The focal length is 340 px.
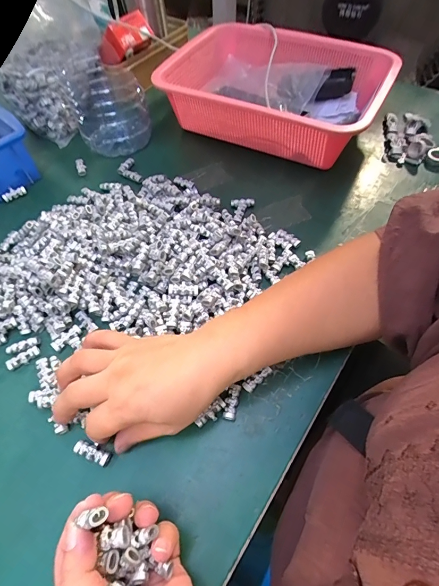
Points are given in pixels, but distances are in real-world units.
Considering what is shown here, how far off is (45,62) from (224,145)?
27.9cm

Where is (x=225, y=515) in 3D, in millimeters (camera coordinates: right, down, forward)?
(4, 167, 257)

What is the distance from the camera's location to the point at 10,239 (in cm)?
41.2

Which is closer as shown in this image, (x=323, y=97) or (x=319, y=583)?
(x=319, y=583)

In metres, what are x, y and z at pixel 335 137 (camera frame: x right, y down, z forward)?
(0.132, -0.177, 0.389)

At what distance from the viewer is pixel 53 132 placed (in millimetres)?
519

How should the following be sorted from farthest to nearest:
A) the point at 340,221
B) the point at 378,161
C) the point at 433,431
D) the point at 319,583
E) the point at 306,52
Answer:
the point at 306,52, the point at 378,161, the point at 340,221, the point at 319,583, the point at 433,431

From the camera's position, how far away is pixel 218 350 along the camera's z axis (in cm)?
25.8

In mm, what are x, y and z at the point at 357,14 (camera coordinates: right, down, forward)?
(208, -418, 514)

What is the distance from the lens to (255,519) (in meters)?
0.26

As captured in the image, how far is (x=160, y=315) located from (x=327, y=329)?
0.15m

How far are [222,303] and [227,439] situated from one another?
124 mm

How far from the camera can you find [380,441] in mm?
224

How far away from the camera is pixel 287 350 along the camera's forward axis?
27.7 centimetres

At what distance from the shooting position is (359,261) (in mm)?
289

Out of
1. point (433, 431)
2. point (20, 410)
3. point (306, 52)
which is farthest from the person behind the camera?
point (306, 52)

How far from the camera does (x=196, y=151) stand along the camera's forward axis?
0.51 metres

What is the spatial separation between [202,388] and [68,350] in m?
0.15

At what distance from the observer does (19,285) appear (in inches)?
13.86

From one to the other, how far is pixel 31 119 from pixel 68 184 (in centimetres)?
14.1

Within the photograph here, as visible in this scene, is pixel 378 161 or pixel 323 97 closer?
pixel 378 161

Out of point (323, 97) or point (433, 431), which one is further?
point (323, 97)

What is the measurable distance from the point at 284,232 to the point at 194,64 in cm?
32.3
